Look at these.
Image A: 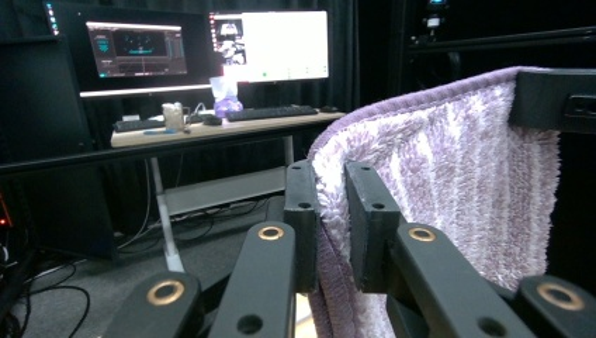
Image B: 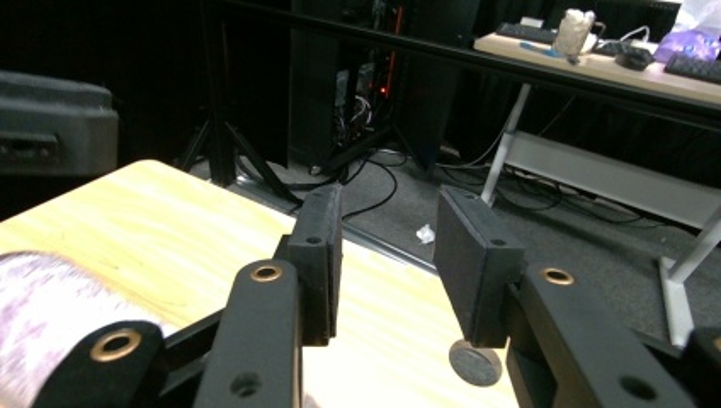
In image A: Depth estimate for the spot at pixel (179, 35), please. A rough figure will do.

about 1.5 metres

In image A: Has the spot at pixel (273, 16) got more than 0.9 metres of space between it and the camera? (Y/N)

Y

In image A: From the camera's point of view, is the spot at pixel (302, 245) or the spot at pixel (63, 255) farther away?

the spot at pixel (63, 255)

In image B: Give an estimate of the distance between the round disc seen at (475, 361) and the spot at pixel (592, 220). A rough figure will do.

about 1.7 metres

